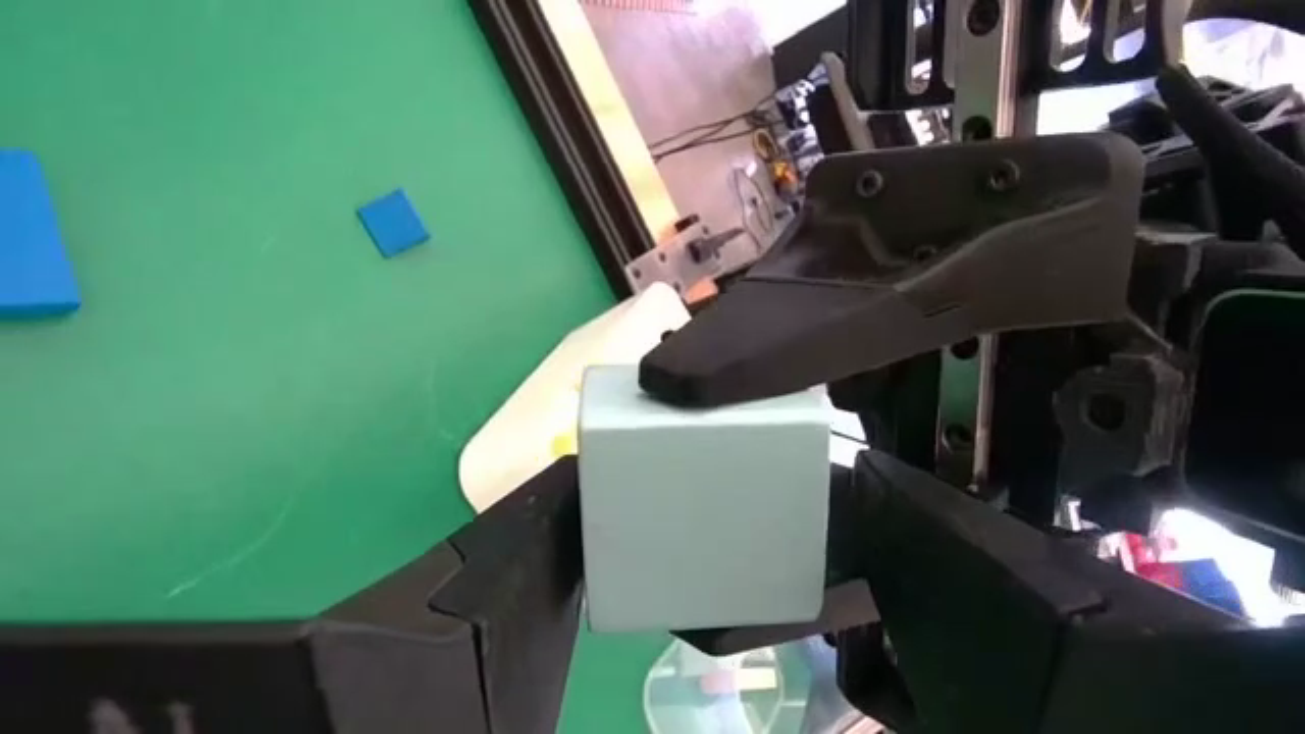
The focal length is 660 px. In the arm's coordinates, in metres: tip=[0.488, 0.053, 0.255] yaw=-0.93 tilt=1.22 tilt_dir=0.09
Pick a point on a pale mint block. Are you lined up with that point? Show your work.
Pale mint block: pixel (702, 500)
Going straight down, the gripper lands at: (117, 648)
Error right in the image ≈ -0.021 m, ignoring height (the point only appears right of the landing spot because of the viewpoint)
Error up in the image ≈ -0.012 m, ignoring height (the point only appears above the landing spot because of the viewpoint)
Image right, in the arm's axes = (cos(yaw), sin(yaw)) = (cos(-0.93), sin(-0.93)) = (0.598, -0.802)
Image up, in the arm's axes = (-sin(yaw), cos(yaw)) = (0.802, 0.598)
Move = error right × image right + error up × image up = -0.021 × (0.598, -0.802) + (-0.012) × (0.802, 0.598) = (-0.022, 0.010) m
New position = tip + move = (0.488, 0.053) + (-0.022, 0.010) = (0.466, 0.063) m
Distance to move = √((-0.022)² + 0.010²) = 0.024 m
Lined up (within 0.02 m)? 0.024 ≥ 0.02, so no
